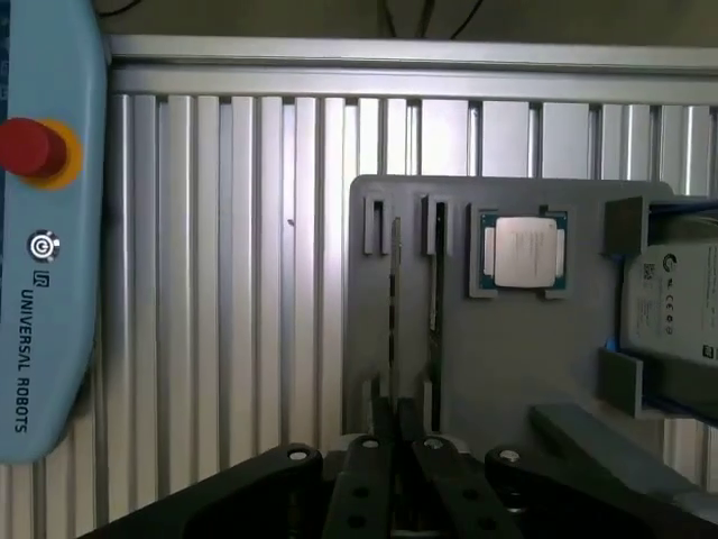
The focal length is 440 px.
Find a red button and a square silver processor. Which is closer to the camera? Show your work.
Red button: at (34, 152), depth ≈ 21.6 cm
Square silver processor: at (524, 258), depth ≈ 26.4 cm
Compare the depths: 21.6 < 26.4
Closer to the camera: red button
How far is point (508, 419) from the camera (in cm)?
28.1
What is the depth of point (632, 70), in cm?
28.5
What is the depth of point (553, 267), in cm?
26.5
